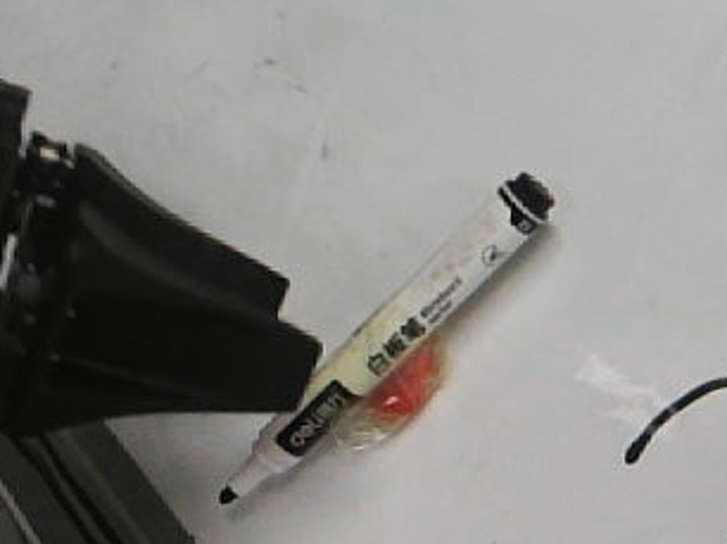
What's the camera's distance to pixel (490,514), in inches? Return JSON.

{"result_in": 12.4}

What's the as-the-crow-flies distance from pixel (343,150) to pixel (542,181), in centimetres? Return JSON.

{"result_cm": 8.3}

